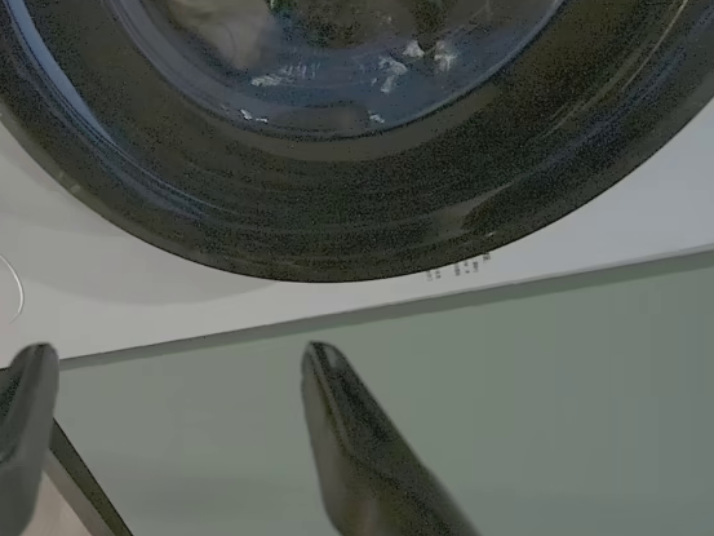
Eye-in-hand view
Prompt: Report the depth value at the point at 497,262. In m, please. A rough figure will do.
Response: 0.50

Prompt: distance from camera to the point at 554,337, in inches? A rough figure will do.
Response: 21

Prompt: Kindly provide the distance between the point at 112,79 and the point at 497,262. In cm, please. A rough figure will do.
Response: 30

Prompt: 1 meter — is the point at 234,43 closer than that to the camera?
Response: yes

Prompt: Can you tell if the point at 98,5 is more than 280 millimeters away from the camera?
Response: yes

